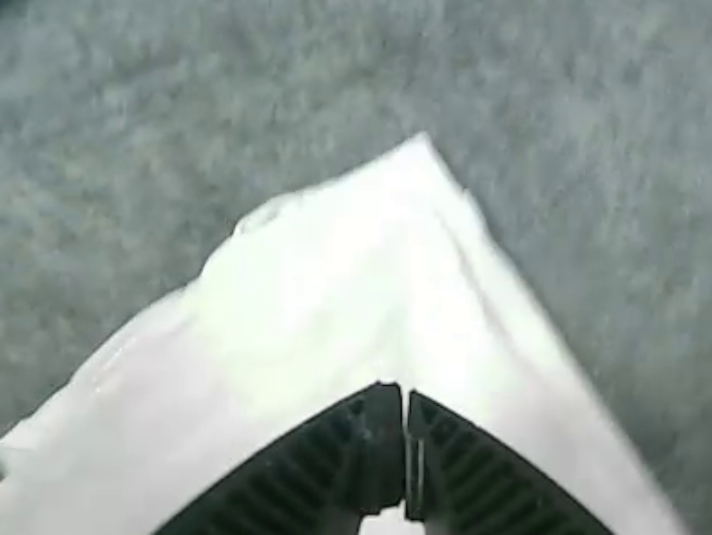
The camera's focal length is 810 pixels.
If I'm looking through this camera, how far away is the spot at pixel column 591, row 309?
~219 mm
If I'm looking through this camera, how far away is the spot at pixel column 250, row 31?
~216 mm
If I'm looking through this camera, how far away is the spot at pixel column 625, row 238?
~220 mm
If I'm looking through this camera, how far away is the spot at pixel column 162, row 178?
~215 mm
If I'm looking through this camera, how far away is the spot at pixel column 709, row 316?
~221 mm
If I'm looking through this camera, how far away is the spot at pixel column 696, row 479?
~221 mm
